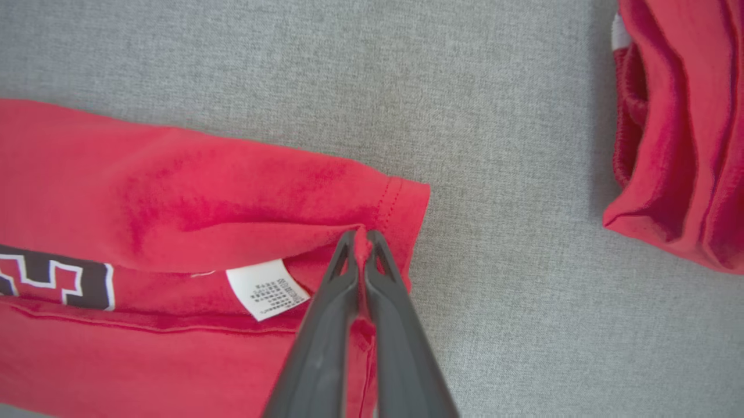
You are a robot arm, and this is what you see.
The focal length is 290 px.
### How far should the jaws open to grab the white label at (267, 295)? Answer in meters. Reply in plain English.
The real-world width of the white label at (267, 295) is close to 0.026 meters.

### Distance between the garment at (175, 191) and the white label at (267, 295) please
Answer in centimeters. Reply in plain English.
The segment joining the garment at (175, 191) and the white label at (267, 295) has a length of 5.8 centimeters.

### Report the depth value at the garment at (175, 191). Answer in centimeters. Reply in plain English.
The camera is separated from the garment at (175, 191) by 11.8 centimeters.

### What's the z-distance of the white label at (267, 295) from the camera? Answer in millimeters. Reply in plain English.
From the viewpoint of this photo, the white label at (267, 295) is 124 millimeters away.

